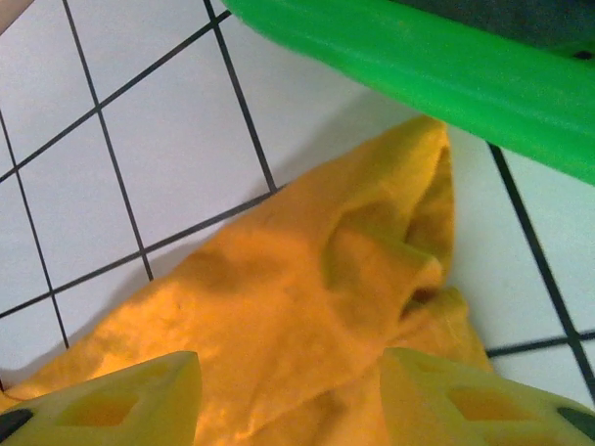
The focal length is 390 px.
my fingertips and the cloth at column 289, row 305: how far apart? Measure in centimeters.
9.5
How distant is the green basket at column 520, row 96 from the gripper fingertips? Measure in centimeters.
7.5
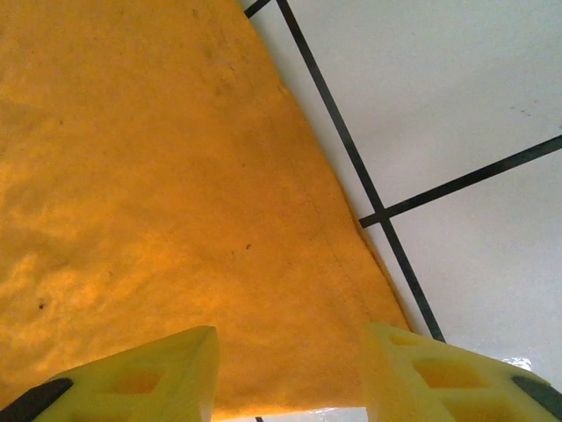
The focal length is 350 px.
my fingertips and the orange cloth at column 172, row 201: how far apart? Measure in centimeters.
10.9
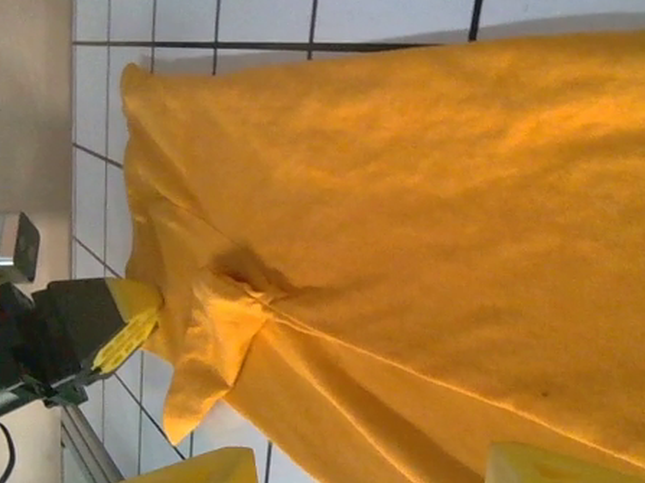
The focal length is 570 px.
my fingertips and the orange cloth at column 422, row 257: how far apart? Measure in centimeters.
13.9
